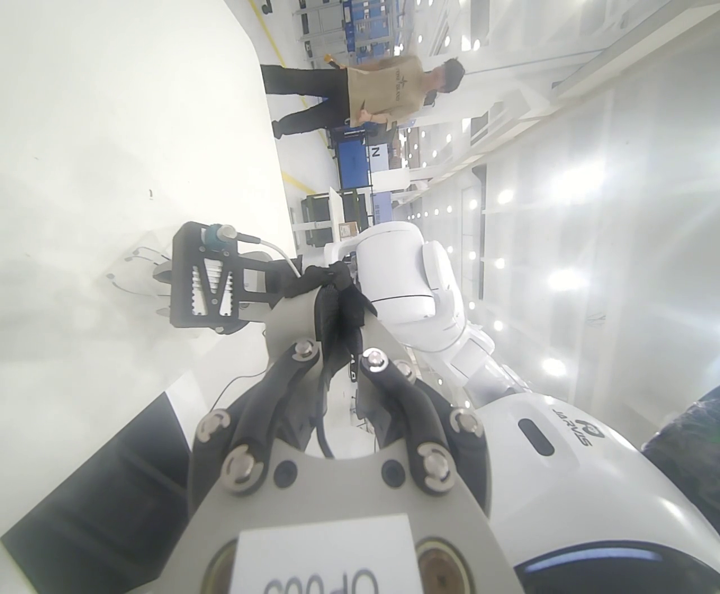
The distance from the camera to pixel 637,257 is 3.30 m.
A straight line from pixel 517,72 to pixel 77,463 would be 6.29 m long.
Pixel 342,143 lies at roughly 5.38 m from the camera.
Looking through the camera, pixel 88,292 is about 0.22 m away.
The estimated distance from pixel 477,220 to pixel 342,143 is 3.52 m.
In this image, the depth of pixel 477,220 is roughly 5.88 m.
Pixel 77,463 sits 0.20 m from the camera.
